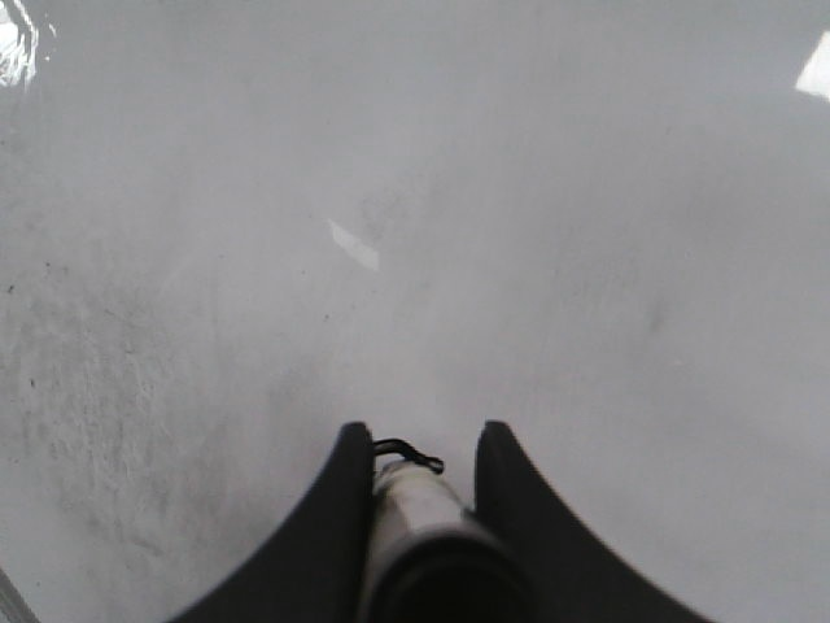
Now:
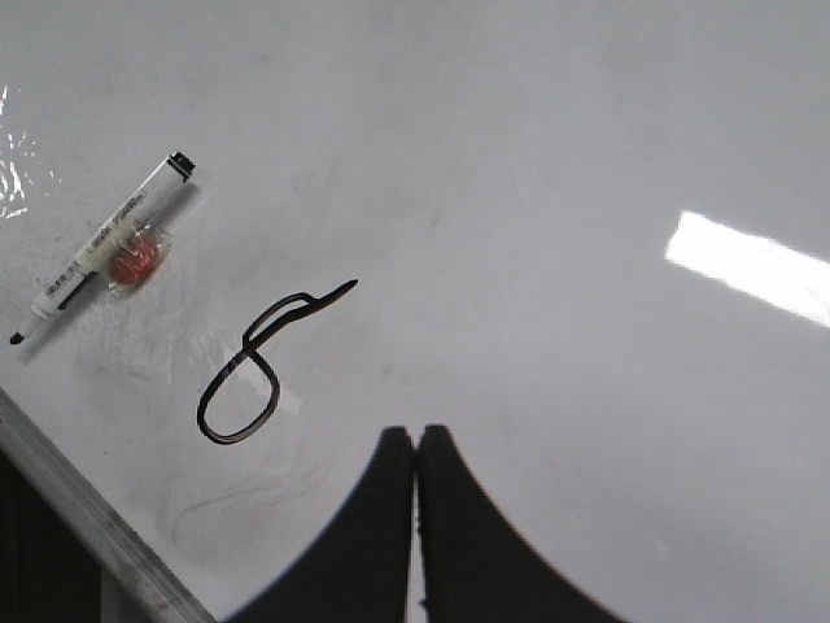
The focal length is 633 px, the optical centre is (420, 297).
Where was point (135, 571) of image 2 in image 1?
out of view
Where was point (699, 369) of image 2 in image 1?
out of view
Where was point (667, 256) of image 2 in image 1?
out of view
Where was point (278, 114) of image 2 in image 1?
[324, 57]
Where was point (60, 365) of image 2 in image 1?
[41, 508]
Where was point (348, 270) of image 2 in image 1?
[494, 399]
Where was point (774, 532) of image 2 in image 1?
out of view
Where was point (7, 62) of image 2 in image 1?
out of view
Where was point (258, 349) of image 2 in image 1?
hidden
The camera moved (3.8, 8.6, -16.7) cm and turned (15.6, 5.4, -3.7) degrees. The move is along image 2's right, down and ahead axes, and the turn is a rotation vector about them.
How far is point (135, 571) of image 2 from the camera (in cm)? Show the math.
In image 1: out of view, so can't triangulate
Estimated depth ≈ 29.5 cm
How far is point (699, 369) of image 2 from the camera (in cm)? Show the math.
In image 1: out of view, so can't triangulate
Estimated depth ≈ 25.7 cm
